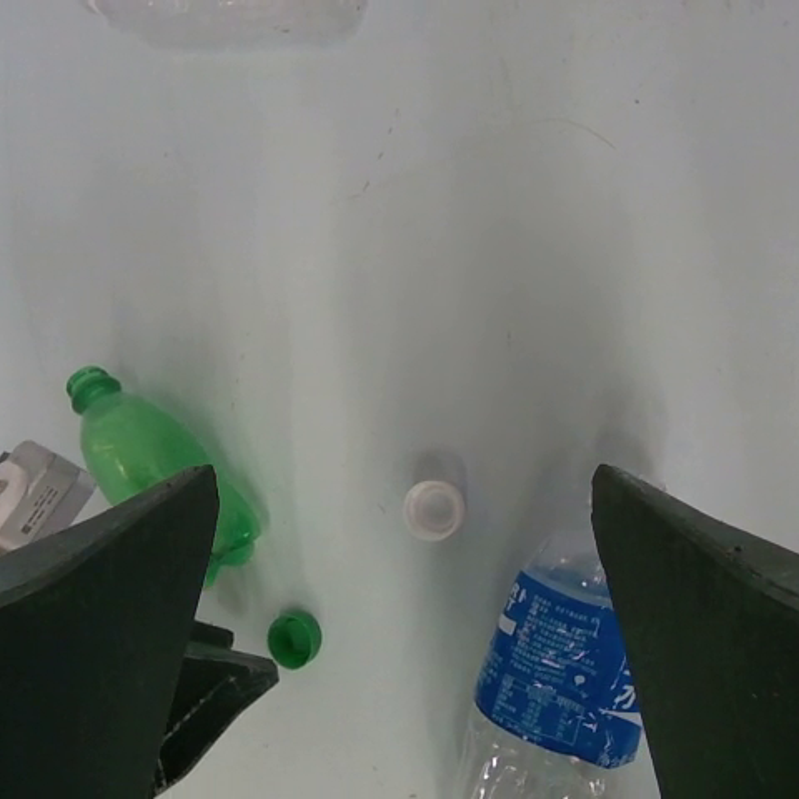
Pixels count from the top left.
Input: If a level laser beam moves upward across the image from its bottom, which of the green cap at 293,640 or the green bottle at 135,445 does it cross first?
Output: the green cap
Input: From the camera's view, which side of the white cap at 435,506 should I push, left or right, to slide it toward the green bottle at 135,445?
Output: right
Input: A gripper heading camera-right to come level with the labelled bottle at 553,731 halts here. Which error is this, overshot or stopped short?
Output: stopped short
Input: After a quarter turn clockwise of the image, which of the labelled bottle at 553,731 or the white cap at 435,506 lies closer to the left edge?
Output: the labelled bottle
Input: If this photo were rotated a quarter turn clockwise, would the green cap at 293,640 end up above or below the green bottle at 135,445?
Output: below
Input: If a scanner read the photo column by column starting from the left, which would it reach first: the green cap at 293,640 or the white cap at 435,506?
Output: the green cap
